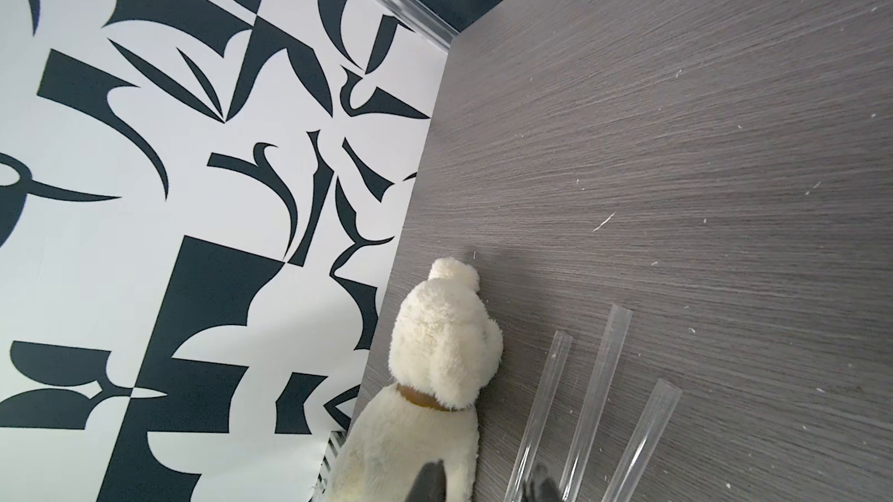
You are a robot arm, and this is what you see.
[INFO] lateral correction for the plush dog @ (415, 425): left
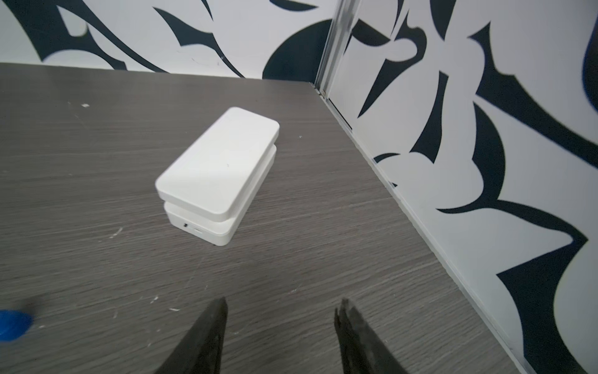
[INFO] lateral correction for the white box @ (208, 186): left
